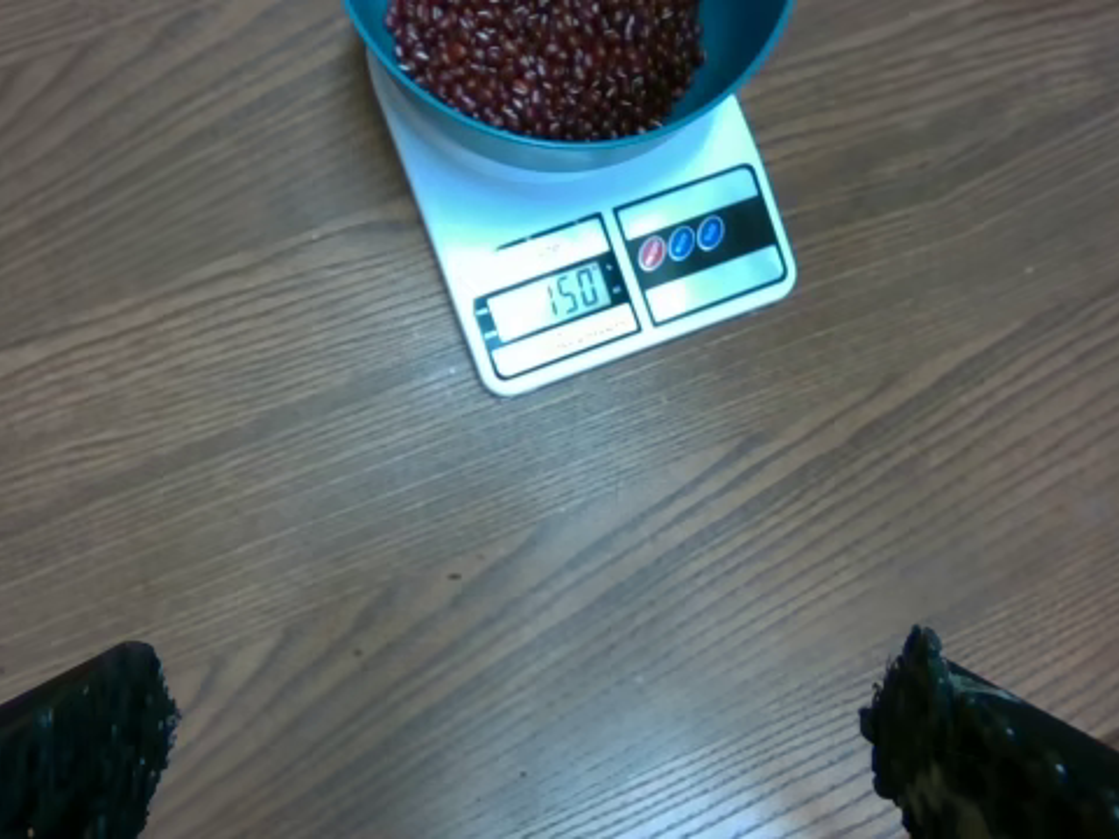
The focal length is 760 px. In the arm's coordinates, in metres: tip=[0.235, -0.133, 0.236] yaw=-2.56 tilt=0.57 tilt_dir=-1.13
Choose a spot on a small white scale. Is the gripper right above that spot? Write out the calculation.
Small white scale: pixel (600, 259)
Where the gripper would land: (488, 557)
Gap right in the picture ≈ 0.048 m
Gap up in the picture ≈ 0.131 m
Picture right, in the arm's axes = (cos(yaw), sin(yaw)) = (cos(-2.56), sin(-2.56)) = (-0.836, -0.549)
Picture up, in the arm's axes = (-sin(yaw), cos(yaw)) = (0.549, -0.836)
Move = gap right × picture right + gap up × picture up = 0.048 × (-0.836, -0.549) + 0.131 × (0.549, -0.836) = (0.032, -0.136) m
New position = tip + move = (0.235, -0.133) + (0.032, -0.136) = (0.267, -0.269) m
Length of the move = √(0.032² + (-0.136)²) = 0.140 m
Lined up (within 0.02 m)? 0.140 ≥ 0.02, so no
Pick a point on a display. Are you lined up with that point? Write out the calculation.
Display: pixel (560, 299)
Where the gripper would land: (488, 557)
Gap right in the picture ≈ 0.030 m
Gap up in the picture ≈ 0.113 m
Picture right, in the arm's axes = (cos(yaw), sin(yaw)) = (cos(-2.56), sin(-2.56)) = (-0.836, -0.549)
Picture up, in the arm's axes = (-sin(yaw), cos(yaw)) = (0.549, -0.836)
Move = gap right × picture right + gap up × picture up = 0.030 × (-0.836, -0.549) + 0.113 × (0.549, -0.836) = (0.037, -0.111) m
New position = tip + move = (0.235, -0.133) + (0.037, -0.111) = (0.272, -0.244) m
Length of the move = √(0.037² + (-0.111)²) = 0.117 m
Lined up (within 0.02 m)? 0.117 ≥ 0.02, so no
